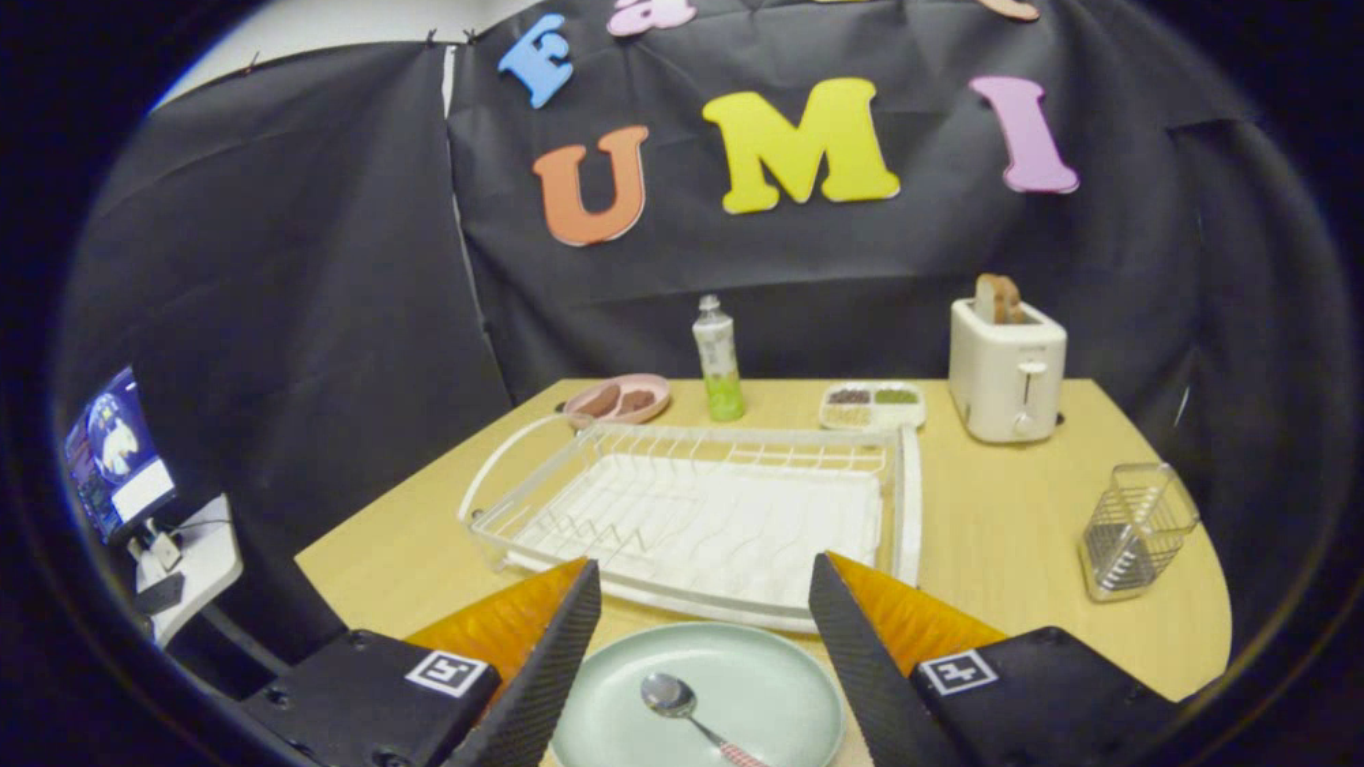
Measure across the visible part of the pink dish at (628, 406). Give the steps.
Physical size ≈ 20.6 cm
Edge pixels: (562, 405), (670, 396)
Apparent size = √((670 − 562)² + (405 − 396)²) = 108 px
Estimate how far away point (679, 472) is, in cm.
53.5
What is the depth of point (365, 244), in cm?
68.7
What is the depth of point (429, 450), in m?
0.90
